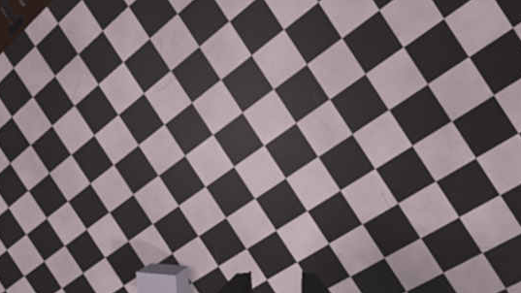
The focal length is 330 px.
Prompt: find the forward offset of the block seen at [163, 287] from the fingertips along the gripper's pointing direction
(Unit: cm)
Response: 6.9

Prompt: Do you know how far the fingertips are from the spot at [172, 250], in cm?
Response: 13.4

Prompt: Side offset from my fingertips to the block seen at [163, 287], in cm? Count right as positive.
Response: -8.4

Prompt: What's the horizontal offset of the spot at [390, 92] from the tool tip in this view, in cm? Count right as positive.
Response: 6.5

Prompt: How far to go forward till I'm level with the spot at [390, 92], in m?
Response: 0.093

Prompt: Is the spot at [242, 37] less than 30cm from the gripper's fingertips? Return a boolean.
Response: true

